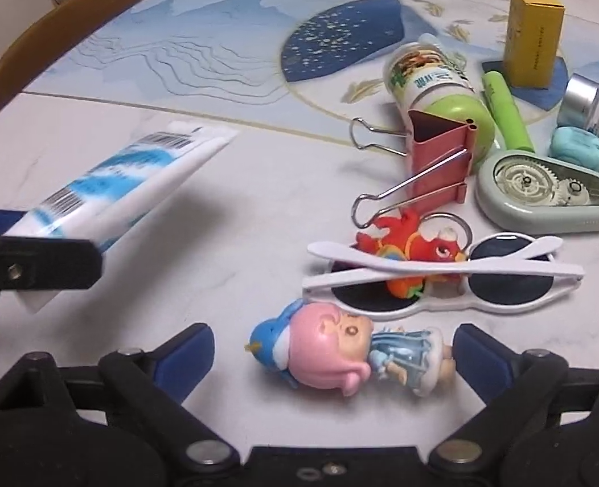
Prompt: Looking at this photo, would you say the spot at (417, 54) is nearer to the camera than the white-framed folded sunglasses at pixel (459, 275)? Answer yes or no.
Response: no

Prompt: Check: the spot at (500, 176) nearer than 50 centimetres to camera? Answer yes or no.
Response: yes

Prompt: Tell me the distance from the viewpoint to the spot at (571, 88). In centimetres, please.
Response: 21.1 centimetres

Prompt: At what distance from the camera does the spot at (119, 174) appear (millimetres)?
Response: 169 millimetres

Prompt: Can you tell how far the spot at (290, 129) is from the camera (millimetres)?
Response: 275 millimetres

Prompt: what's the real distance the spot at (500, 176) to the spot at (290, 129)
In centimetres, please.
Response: 13.8 centimetres

